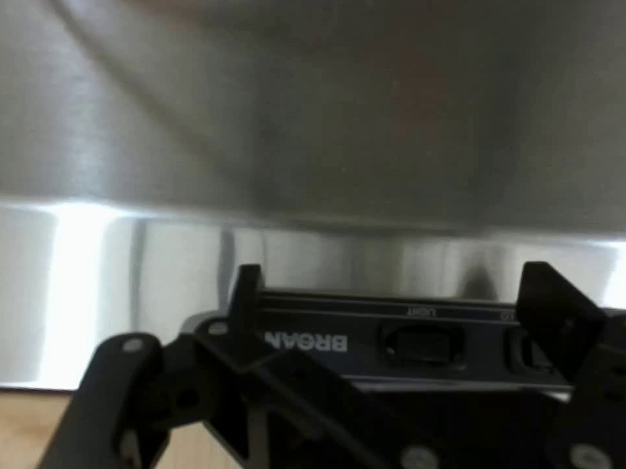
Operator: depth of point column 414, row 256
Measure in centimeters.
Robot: 17.9cm
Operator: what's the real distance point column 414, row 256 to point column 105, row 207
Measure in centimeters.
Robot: 11.4cm
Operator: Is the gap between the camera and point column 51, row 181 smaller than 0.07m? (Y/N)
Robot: N
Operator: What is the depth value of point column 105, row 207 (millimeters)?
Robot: 170mm
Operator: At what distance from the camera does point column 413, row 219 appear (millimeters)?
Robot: 176mm
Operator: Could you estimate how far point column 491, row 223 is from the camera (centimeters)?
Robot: 17.8cm
